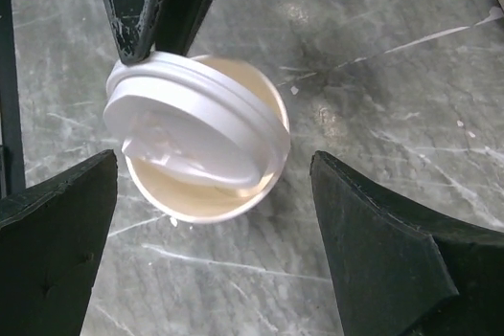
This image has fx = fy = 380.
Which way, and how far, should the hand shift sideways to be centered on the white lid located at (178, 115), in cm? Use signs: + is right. -1.3
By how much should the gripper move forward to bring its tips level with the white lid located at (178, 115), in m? 0.011
